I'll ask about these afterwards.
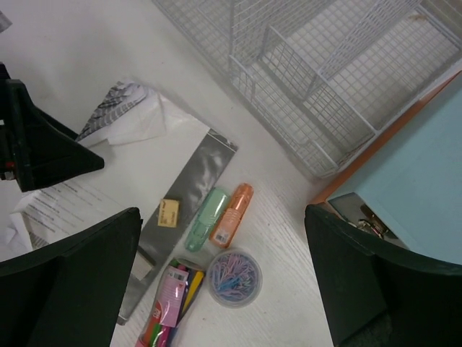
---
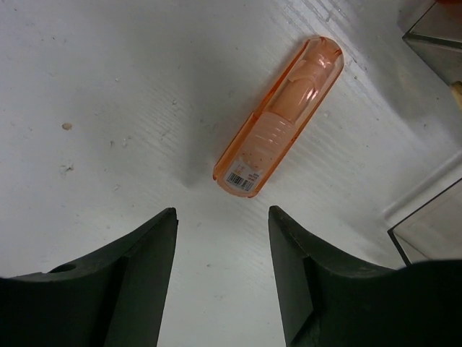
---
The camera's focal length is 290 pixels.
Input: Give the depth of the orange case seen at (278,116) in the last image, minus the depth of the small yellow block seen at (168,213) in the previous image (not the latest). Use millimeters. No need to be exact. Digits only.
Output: -223
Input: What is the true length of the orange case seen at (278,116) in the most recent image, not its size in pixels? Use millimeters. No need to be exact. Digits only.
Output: 85
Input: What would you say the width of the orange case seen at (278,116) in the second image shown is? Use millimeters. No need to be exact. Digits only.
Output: 24
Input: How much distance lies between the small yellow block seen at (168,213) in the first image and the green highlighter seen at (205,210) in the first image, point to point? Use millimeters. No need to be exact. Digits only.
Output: 46
